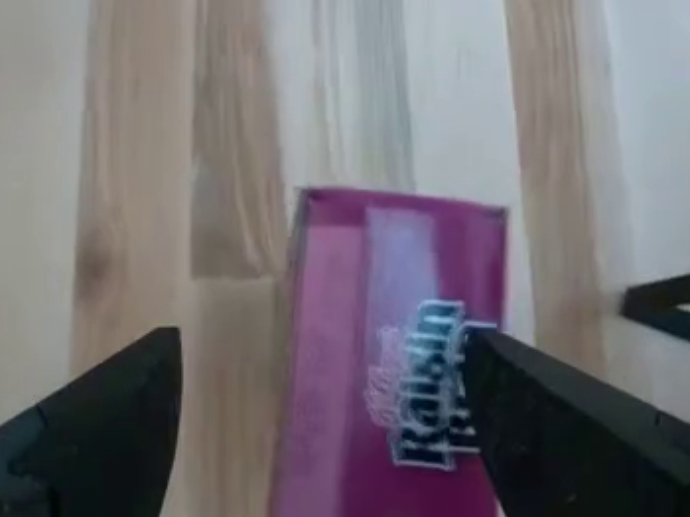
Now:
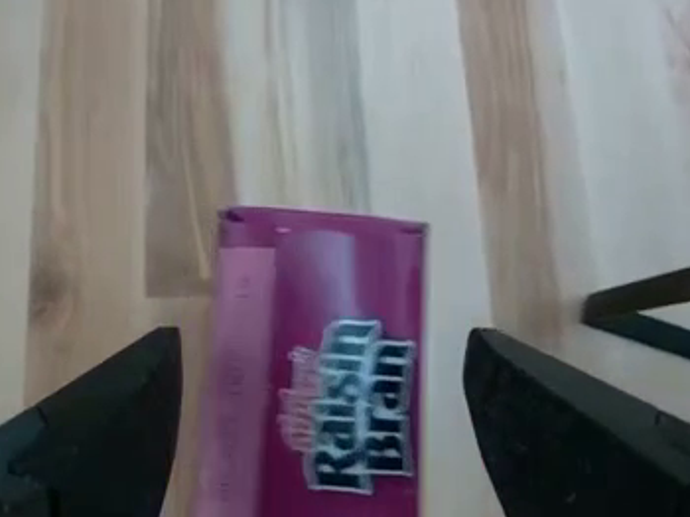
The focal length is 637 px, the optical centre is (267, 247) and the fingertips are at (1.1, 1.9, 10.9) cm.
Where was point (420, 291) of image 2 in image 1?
[502, 273]
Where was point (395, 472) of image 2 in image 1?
[474, 450]
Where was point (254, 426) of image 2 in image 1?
[340, 402]
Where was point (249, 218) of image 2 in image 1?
[332, 197]
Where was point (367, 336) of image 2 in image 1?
[451, 316]
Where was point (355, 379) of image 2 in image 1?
[440, 358]
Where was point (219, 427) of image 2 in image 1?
[306, 402]
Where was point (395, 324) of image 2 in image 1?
[475, 305]
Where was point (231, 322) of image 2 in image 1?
[316, 300]
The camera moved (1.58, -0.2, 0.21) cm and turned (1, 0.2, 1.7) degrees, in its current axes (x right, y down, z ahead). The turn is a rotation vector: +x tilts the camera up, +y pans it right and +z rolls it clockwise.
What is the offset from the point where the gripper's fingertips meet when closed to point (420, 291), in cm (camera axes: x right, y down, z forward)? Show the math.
In image 1: (502, 273)
Lens distortion: small
Corrected for the turn = (502, 273) rotated by (-1, -0.2, -1.7) degrees = (500, 277)
Disparity in x = 500 − 420 = 80 px
Pixels from centre = 500 − 267 = 233 px
Depth = (focal length × move right − pixels from centre × move ahead) / disparity = (637 × 1.58 − 233 × 0.21) / 80 = (1006.46 − 48.93) / 80 = 957.53 / 80 = 12.0 cm
Right of the camera = (x − centre x) × depth / focal length = (420 − 267) × 12.0 / 637 = 2.9 cm
Down from the camera = (y − centre y) × depth / focal length = (291 − 247) × 12.0 / 637 = 0.8 cm
Offset = (right, down, depth) − fingertips = (2.9, 0.8, 12.0) − (1.1, 1.9, 10.9) = (1.8, -1.1, 1.1) cm
If I closed now, would that point be between the fingertips? maybe
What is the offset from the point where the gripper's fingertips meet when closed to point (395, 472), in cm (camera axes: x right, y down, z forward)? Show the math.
In image 1: (474, 450)
Lens distortion: small
Corrected for the turn = (474, 450) rotated by (-1, -0.2, -1.7) degrees = (479, 456)
Disparity in x = 479 − 395 = 84 px
Pixels from centre = 479 − 267 = 212 px
Depth = (focal length × move right − pixels from centre × move ahead) / disparity = (637 × 1.58 − 212 × 0.21) / 84 = (1006.46 − 44.52) / 84 = 961.94 / 84 = 11.5 cm
Right of the camera = (x − centre x) × depth / focal length = (395 − 267) × 11.5 / 637 = 2.3 cm
Down from the camera = (y − centre y) × depth / focal length = (472 − 247) × 11.5 / 637 = 4.1 cm
Offset = (right, down, depth) − fingertips = (2.3, 4.1, 11.5) − (1.1, 1.9, 10.9) = (1.2, 2.2, 0.6) cm
If I closed now, would that point be between the fingertips? no
